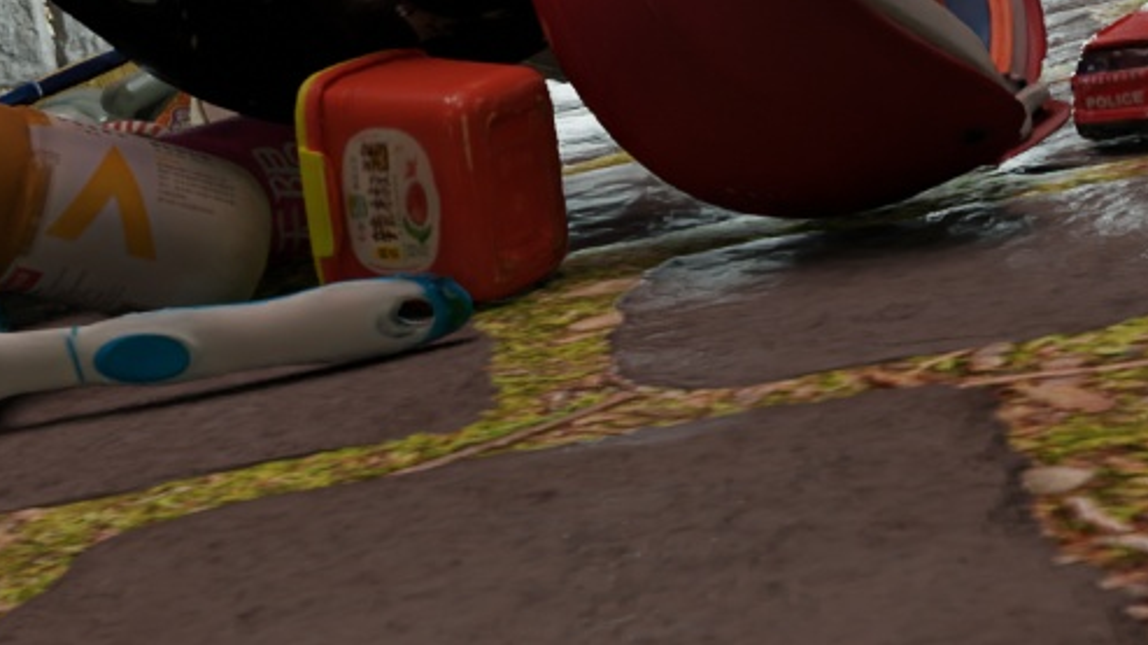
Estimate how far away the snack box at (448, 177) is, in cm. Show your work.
Opposite edges: (299, 174), (562, 174)
Physical size ≈ 9.5 cm
Size in the image = 562 - 299 = 263 px
Focal length ≈ 2140 px
Distance = focal length × physical size / size in the image = 2140 × 9.5 / 263 = 77.3 cm
